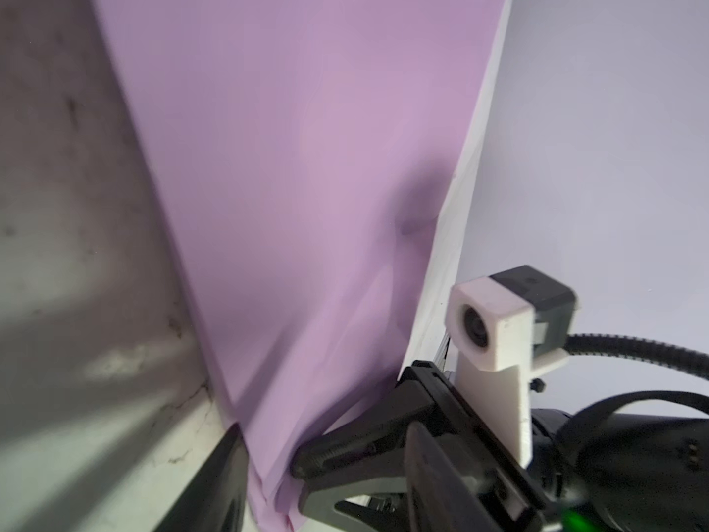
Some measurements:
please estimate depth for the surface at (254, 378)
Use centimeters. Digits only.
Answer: 11.4
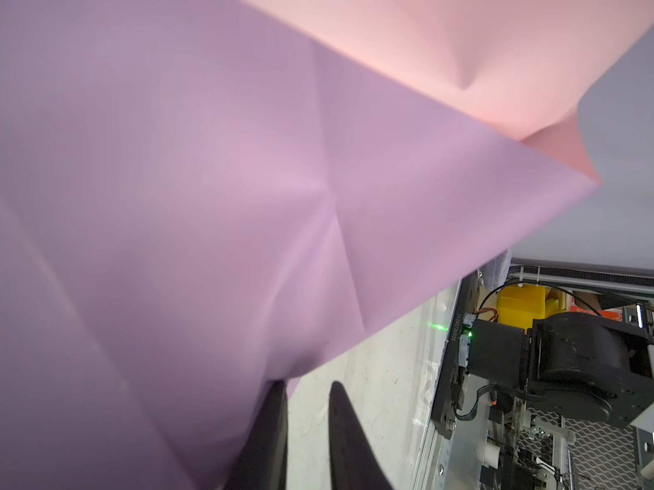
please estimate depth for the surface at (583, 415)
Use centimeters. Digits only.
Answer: 25.7
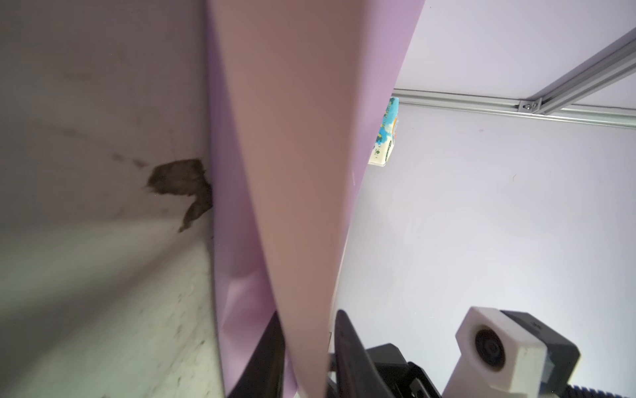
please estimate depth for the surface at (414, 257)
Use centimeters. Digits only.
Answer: 66.0
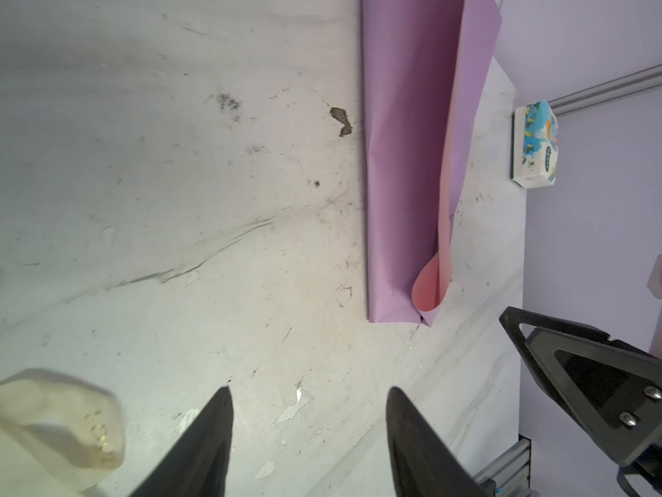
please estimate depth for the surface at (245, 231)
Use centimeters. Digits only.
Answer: 22.1
